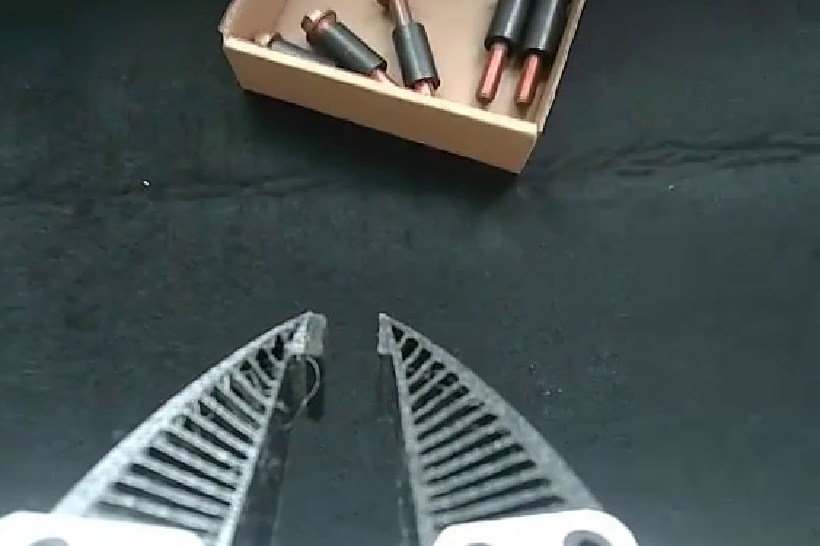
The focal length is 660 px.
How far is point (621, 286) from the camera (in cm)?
30.7
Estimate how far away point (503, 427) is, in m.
0.099
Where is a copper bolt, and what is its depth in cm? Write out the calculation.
Pixel: (526, 86)
Edges: (522, 104), (535, 54)
Size in the image = sqrt((535 - 522)^2 + (104 - 54)^2) = 52 px
Real size: about 2.7 cm
Distance = focal length * real size / size in the image = 660 * 2.7 / 52 = 34.3 cm
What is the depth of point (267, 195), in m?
0.329
